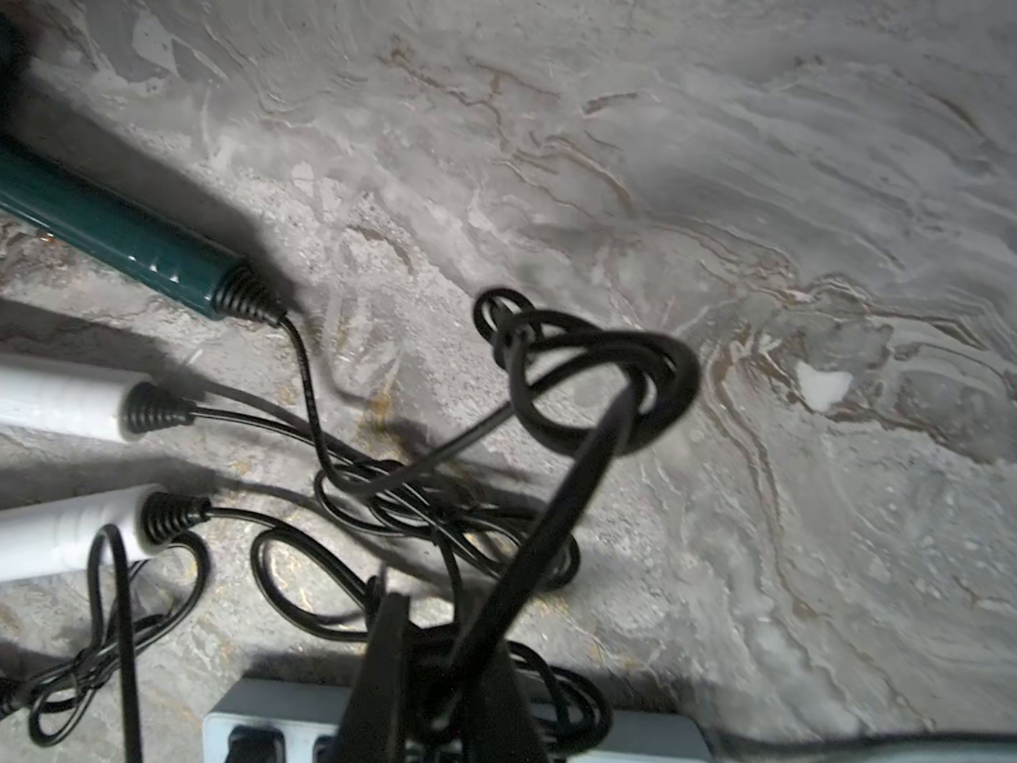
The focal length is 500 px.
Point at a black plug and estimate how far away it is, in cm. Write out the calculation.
Location: (256, 747)
Edge pixels: (225, 759), (284, 759)
Apparent size = 284 - 225 = 59 px
Physical size: about 2.6 cm
Distance = focal length * physical size / apparent size = 500 * 2.6 / 59 = 22.0 cm
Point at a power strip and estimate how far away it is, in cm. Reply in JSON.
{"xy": [651, 756], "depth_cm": 20.3}
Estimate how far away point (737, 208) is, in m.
0.218
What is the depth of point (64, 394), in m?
0.242
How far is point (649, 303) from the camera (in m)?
0.225
